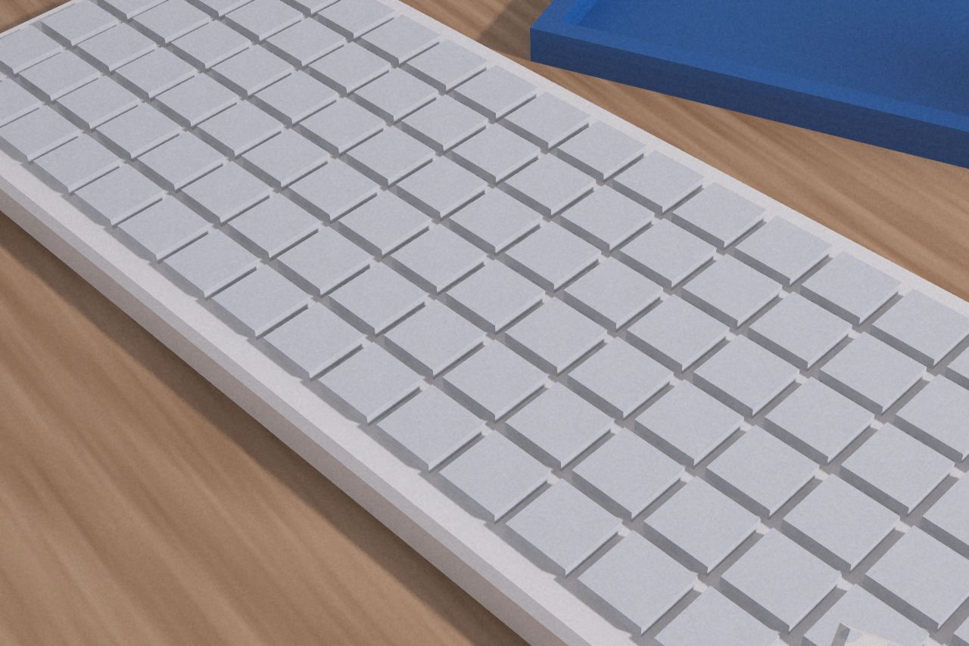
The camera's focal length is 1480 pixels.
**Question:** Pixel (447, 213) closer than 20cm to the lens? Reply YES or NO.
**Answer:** NO.

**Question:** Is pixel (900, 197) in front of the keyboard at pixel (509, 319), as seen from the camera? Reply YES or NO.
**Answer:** NO.

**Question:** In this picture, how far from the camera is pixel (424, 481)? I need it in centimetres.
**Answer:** Around 30.0cm.

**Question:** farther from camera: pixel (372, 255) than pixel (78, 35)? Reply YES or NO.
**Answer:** NO.

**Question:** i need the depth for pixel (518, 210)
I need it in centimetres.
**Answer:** Around 35.7cm.

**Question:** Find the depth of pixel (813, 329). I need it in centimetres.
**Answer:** Around 32.4cm.

